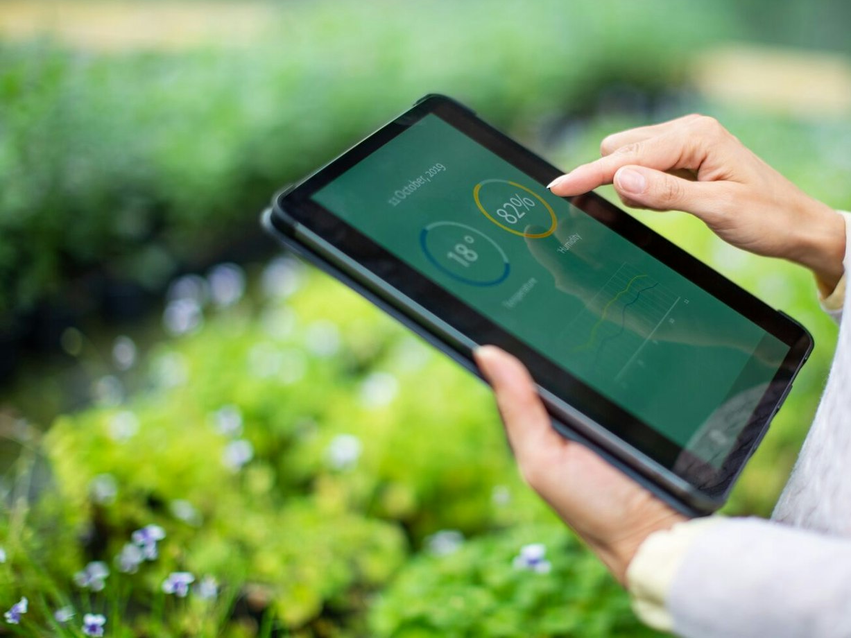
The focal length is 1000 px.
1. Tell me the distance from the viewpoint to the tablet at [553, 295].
From the viewpoint of this photo, the tablet at [553, 295] is 45.3 centimeters away.
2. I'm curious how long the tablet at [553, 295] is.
Based on the photo, the length of the tablet at [553, 295] is estimated at 23.0 centimeters.
